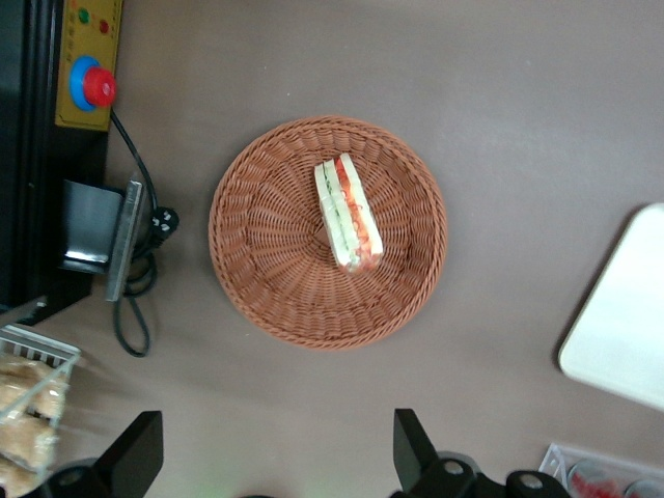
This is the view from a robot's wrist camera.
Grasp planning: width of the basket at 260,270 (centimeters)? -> 29.0 centimeters
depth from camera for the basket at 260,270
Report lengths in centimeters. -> 54.3 centimeters
